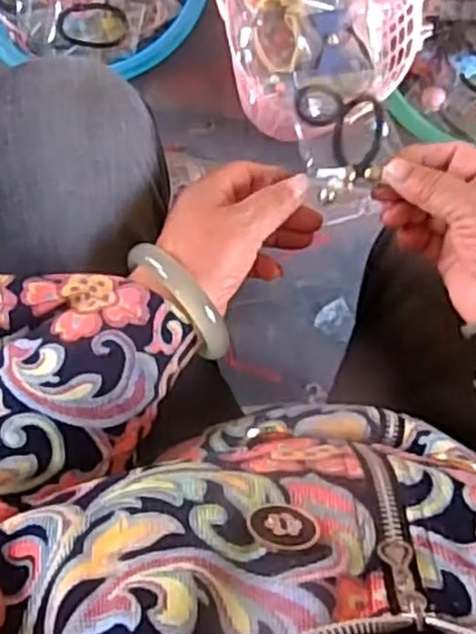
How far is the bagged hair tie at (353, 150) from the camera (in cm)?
43.3
